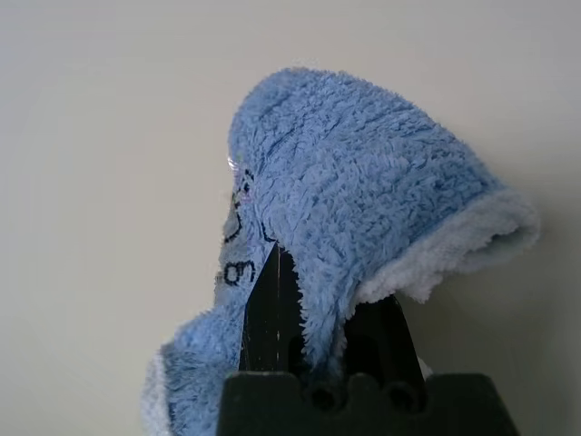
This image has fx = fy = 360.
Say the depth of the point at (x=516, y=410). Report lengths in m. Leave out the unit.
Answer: 0.145
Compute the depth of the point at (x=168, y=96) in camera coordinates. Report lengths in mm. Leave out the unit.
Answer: 254
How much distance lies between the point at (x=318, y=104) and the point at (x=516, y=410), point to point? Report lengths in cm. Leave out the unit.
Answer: 14.7
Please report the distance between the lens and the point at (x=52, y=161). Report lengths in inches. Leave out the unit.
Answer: 10.8
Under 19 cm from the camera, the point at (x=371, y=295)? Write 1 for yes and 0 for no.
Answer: 1
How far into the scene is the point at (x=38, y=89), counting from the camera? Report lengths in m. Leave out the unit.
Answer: 0.302
